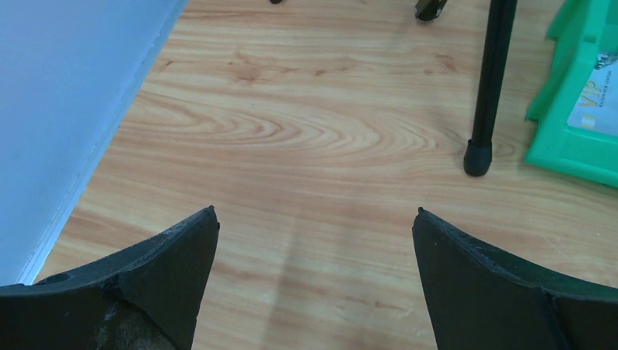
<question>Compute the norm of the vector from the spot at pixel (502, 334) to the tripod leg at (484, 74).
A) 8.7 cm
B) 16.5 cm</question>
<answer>B</answer>
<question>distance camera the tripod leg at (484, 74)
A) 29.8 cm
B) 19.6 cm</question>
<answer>B</answer>
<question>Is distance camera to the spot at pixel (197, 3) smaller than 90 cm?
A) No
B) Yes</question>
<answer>B</answer>
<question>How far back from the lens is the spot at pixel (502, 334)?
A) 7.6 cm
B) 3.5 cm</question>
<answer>A</answer>
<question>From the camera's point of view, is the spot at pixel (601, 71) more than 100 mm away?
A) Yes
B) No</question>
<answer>A</answer>
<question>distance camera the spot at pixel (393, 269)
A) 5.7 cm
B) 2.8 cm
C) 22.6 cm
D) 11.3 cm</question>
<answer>C</answer>
